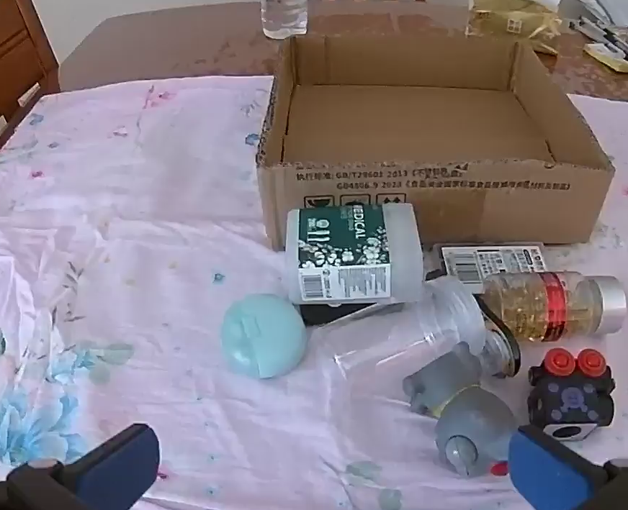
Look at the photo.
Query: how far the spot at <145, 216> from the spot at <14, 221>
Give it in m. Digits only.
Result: 0.135
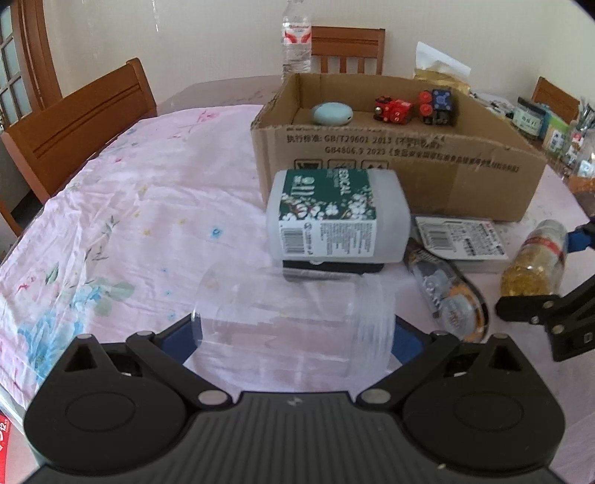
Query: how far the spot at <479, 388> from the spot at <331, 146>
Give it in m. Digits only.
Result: 0.166
